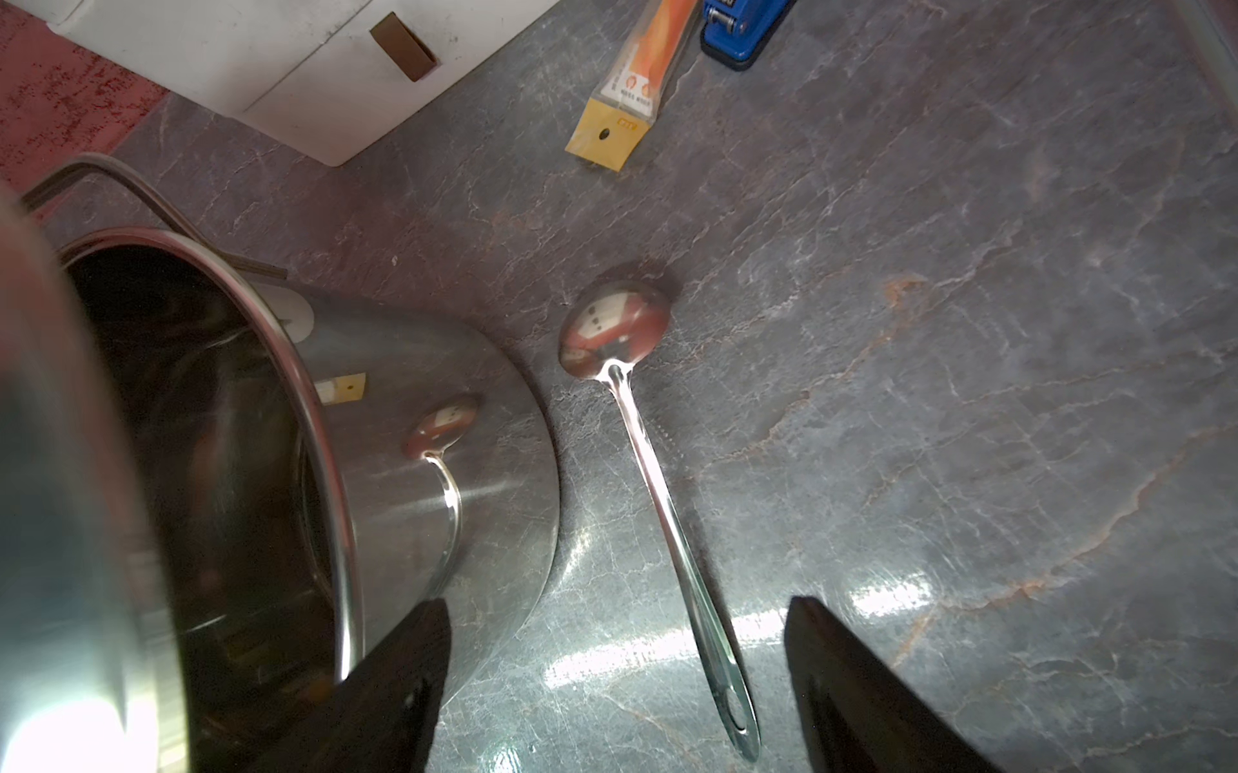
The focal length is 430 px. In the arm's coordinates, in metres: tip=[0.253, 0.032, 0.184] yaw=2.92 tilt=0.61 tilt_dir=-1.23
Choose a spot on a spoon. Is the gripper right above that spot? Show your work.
Spoon: pixel (616, 323)
Where the gripper would land: (715, 484)
Error right in the picture: about -0.050 m
Error up in the picture: about 0.087 m
Picture right, in the arm's axes = (cos(yaw), sin(yaw)) = (cos(2.92), sin(2.92)) = (-0.976, 0.220)
Picture up, in the arm's axes = (-sin(yaw), cos(yaw)) = (-0.220, -0.976)
Move = error right * picture right + error up * picture up = -0.050 * (-0.976, 0.220) + 0.087 * (-0.220, -0.976) = (0.030, -0.096) m
New position = tip + move = (0.253, 0.032) + (0.030, -0.096) = (0.283, -0.064) m
Distance to move = sqrt(0.030^2 + (-0.096)^2) = 0.101 m
Lined up (within 0.02 m)? 0.101 >= 0.02, so no
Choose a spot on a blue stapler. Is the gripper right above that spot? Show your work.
Blue stapler: pixel (750, 33)
Where the gripper would land: (715, 484)
Error right in the picture: about 0.021 m
Error up in the picture: about 0.242 m
Picture right, in the arm's axes = (cos(yaw), sin(yaw)) = (cos(2.92), sin(2.92)) = (-0.976, 0.220)
Picture up, in the arm's axes = (-sin(yaw), cos(yaw)) = (-0.220, -0.976)
Move = error right * picture right + error up * picture up = 0.021 * (-0.976, 0.220) + 0.242 * (-0.220, -0.976) = (-0.074, -0.232) m
New position = tip + move = (0.253, 0.032) + (-0.074, -0.232) = (0.179, -0.200) m
Distance to move = sqrt((-0.074)^2 + (-0.232)^2) = 0.244 m
Lined up (within 0.02 m)? 0.244 >= 0.02, so no
